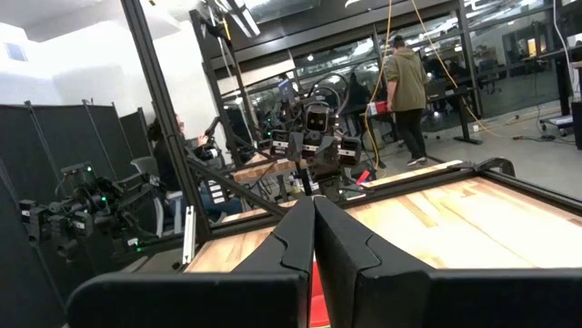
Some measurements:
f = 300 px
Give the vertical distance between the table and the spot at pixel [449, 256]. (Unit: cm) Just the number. 0.0
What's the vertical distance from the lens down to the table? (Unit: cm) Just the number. 28.4
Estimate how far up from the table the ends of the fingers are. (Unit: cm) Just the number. 24.3
